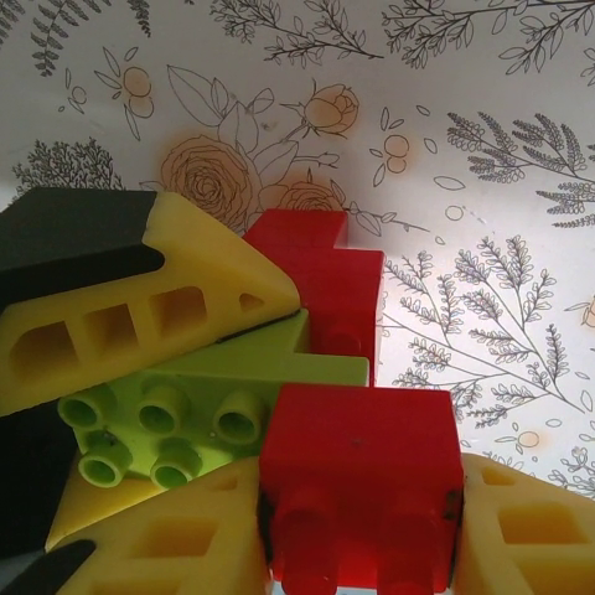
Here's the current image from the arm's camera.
Input: To have my jaws aim straight at the red plastic brick seen at x=362, y=470, which way in my camera view: up or down?
Output: up
